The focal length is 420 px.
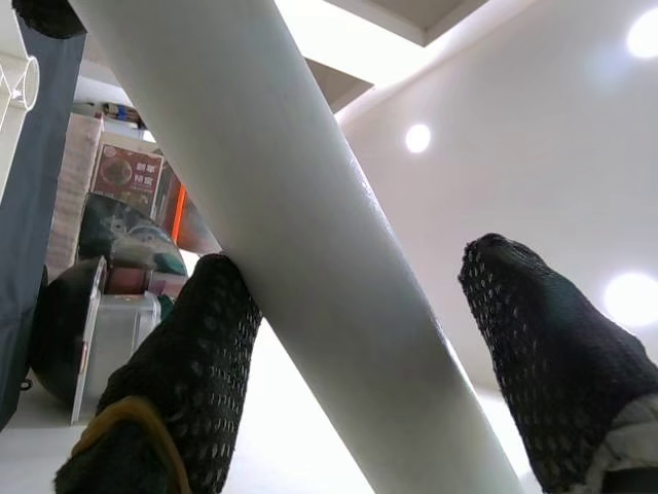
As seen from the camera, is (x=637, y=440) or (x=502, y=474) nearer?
(x=637, y=440)

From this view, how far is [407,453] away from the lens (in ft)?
0.29

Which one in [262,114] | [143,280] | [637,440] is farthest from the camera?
[143,280]

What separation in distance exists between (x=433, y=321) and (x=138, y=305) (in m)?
0.94

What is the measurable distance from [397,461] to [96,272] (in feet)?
3.14

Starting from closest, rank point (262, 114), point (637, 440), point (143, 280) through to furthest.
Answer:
point (637, 440)
point (262, 114)
point (143, 280)

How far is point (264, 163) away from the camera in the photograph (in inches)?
2.99

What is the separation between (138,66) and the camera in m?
0.08

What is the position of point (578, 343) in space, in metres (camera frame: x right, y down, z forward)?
(0.036, 0.015, 0.060)

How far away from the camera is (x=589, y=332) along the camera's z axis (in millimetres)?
61

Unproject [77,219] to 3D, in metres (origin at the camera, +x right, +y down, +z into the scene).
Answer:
(-0.622, -0.055, 1.030)

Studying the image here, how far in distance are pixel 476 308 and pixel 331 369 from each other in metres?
0.03

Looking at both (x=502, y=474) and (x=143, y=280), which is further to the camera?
(x=143, y=280)

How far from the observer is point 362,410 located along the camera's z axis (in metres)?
0.09

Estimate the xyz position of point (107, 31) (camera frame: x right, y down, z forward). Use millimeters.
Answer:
(-42, -40, 78)

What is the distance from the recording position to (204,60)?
7.4cm

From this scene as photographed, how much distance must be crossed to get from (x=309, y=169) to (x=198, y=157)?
21 mm

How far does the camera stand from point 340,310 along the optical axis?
0.08m

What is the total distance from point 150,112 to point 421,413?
8.1cm

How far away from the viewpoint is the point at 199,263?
0.09 metres

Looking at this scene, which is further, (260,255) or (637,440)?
(260,255)

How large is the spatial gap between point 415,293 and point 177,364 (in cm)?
4.8

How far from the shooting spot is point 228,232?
3.32 inches
